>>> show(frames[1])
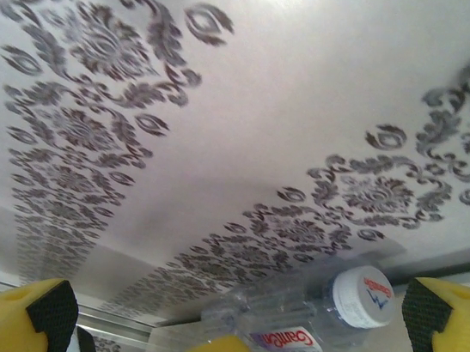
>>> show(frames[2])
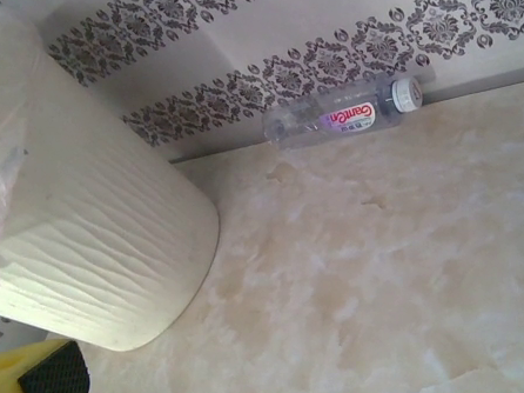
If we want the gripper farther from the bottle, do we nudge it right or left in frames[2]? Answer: left
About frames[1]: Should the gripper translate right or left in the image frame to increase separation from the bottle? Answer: left
